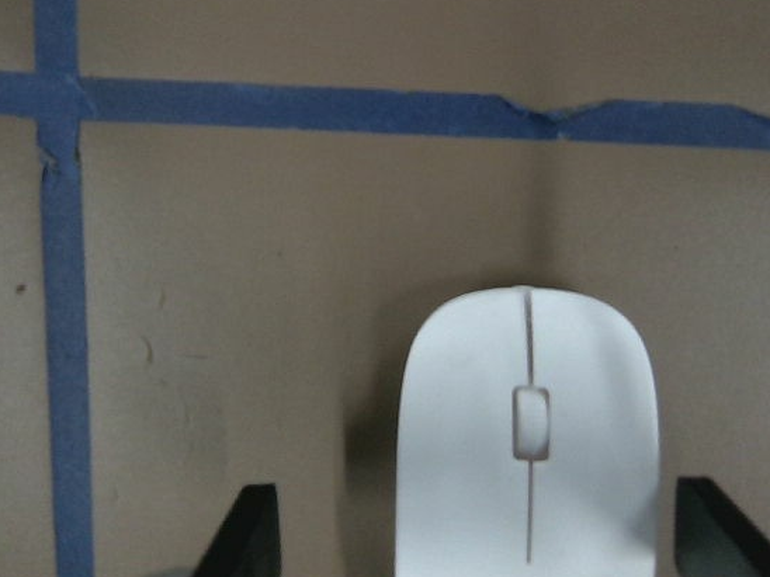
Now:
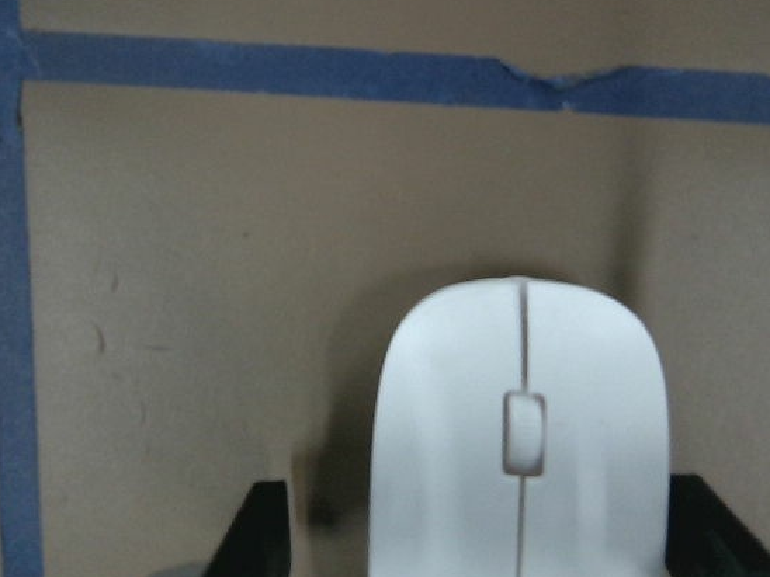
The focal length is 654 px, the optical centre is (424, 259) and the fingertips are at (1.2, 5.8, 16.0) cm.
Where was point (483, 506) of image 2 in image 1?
[497, 489]
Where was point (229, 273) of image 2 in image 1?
[265, 288]
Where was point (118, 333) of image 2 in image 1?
[165, 344]
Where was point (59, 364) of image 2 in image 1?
[111, 373]
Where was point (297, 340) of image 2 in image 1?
[326, 346]
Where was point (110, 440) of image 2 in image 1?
[157, 440]
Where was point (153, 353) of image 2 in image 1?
[197, 361]
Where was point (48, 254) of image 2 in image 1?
[102, 275]
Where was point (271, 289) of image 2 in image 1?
[303, 302]
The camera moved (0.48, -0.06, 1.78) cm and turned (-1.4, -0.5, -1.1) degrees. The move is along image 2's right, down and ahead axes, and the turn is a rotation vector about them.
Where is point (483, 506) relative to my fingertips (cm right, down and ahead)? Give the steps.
Same point in image 1: (497, 489)
Lens distortion: small
Without the rotation = (497, 489) rotated by (1.4, 0.5, 1.1) degrees = (498, 473)
Shift in y = 473 - 506 = -33 px
Pixels from centre = 473 - 259 = 214 px
Depth = (focal length · move down - pixels from centre · move ahead) / shift = (654 · (-0.06) - 214 · 1.78) / (-33) = (-39.24 - 380.92) / (-33) = -420.16 / (-33) = 12.7 cm
Right of the camera = (x - centre x) · depth / focal length = (483 - 424) · 12.7 / 654 = 1.1 cm
Down from the camera = (y - centre y) · depth / focal length = (506 - 259) · 12.7 / 654 = 4.8 cm
Offset = (right, down, depth) - fingertips = (1.1, 4.8, 12.7) - (1.2, 5.8, 16.0) = (-0.1, -1.0, -3.3) cm
Between the fingers? maybe
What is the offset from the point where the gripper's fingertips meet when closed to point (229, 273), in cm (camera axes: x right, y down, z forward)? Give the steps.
Same point in image 1: (265, 288)
Lens distortion: small
Without the rotation = (265, 288) rotated by (1.4, 0.5, 1.1) degrees = (271, 269)
Shift in x = 271 - 229 = 42 px
Pixels from centre = 271 - 424 = -153 px
Depth = (focal length · move right - pixels from centre · move ahead) / shift = (654 · 0.48 - (-153) · 1.78) / 42 = (313.92 - (-272.34)) / 42 = 586.26 / 42 = 14.0 cm
Right of the camera = (x - centre x) · depth / focal length = (229 - 424) · 14.0 / 654 = -4.2 cm
Down from the camera = (y - centre y) · depth / focal length = (273 - 259) · 14.0 / 654 = 0.3 cm
Offset = (right, down, depth) - fingertips = (-4.2, 0.3, 14.0) - (1.2, 5.8, 16.0) = (-5.4, -5.5, -2.0) cm
Between the fingers? no
